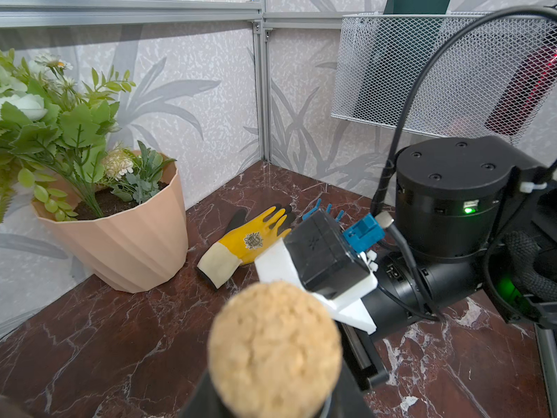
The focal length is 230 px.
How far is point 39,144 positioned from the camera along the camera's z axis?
0.26 metres

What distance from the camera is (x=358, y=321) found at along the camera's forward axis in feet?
0.48

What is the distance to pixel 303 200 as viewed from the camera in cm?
63.6

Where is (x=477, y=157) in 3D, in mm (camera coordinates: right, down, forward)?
(120, -29, 141)

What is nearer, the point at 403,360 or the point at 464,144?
the point at 464,144

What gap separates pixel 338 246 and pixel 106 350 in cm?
42.8

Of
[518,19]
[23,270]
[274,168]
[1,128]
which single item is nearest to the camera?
[1,128]

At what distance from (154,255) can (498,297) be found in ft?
1.38

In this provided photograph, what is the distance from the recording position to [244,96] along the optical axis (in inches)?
27.70

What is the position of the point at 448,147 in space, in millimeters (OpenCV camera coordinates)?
(112, -38, 155)

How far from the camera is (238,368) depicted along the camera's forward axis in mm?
62

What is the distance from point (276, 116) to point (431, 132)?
1.515ft

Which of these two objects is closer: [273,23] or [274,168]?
[273,23]

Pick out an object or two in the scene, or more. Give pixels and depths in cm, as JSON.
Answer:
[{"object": "cork", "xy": [273, 347], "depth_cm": 6.3}]

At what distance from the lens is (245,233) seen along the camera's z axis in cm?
50.9

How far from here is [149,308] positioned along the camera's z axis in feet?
1.33

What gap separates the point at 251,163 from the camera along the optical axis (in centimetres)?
82.7

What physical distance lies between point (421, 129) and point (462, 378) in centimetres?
39.9
